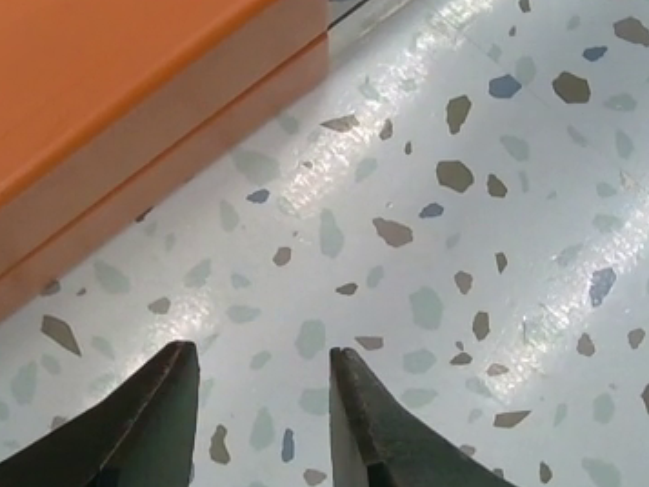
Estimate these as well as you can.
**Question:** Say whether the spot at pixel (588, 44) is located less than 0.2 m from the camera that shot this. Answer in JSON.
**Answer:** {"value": false}

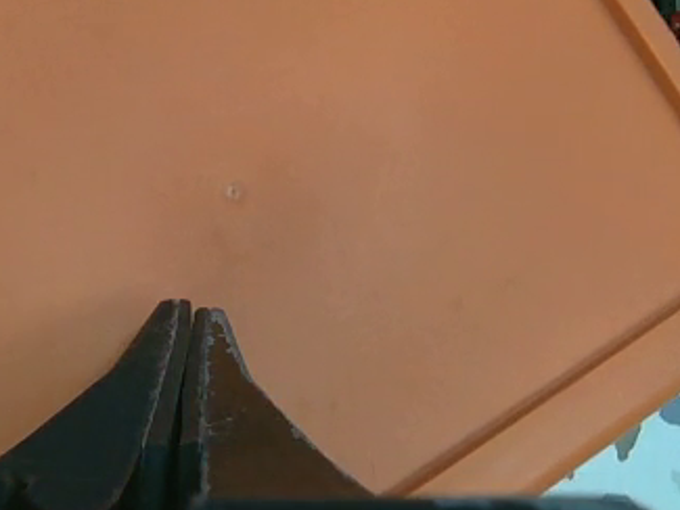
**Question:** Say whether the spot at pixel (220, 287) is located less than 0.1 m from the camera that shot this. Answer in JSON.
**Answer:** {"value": false}

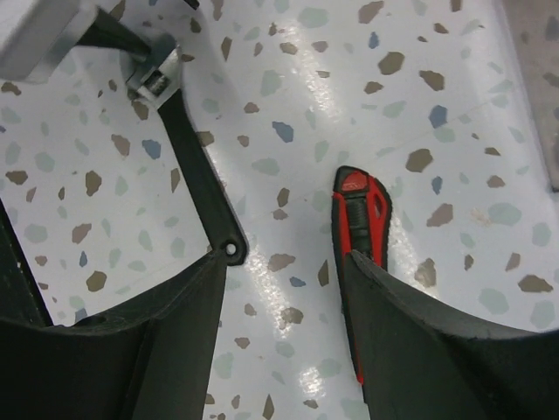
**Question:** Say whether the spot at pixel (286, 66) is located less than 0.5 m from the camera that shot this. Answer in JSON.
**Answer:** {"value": true}

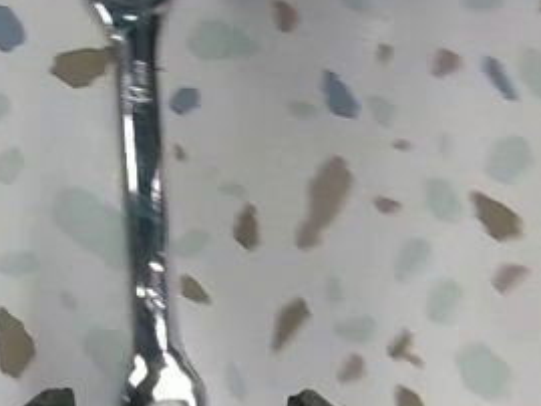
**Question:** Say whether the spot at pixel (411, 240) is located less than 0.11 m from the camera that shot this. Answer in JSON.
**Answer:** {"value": false}

